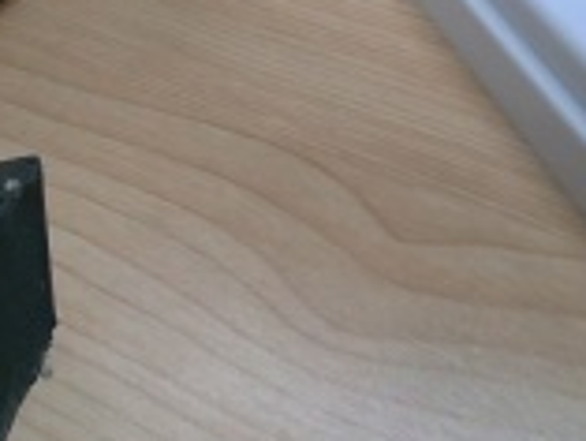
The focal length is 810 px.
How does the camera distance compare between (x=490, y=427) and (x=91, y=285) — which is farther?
(x=91, y=285)

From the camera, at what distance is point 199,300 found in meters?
0.170

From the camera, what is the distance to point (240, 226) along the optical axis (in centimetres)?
18.0

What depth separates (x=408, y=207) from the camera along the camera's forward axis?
0.179 metres

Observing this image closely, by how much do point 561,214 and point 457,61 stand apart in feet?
0.169

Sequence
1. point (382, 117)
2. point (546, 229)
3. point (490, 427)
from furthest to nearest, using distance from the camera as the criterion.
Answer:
point (382, 117), point (546, 229), point (490, 427)

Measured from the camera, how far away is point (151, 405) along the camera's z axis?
0.157 m

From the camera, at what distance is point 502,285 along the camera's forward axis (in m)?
0.166

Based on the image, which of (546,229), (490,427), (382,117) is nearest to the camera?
(490,427)

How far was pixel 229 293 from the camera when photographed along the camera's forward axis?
0.170 metres

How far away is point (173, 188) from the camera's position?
0.615 feet

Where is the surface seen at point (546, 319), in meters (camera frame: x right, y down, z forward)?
(0.049, 0.019, 0.161)

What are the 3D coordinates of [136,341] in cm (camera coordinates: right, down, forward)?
(-3.2, 2.4, 16.5)

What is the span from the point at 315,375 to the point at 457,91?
0.082m

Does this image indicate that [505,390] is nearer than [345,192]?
Yes

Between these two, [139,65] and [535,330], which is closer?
[535,330]

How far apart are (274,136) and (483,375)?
7.4 centimetres

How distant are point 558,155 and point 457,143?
23 mm

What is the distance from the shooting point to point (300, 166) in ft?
0.618

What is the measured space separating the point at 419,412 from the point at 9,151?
116mm

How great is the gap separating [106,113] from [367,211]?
0.072 m

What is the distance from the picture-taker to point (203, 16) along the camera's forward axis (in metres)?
0.223

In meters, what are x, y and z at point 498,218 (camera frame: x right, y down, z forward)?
(0.044, -0.001, 0.175)
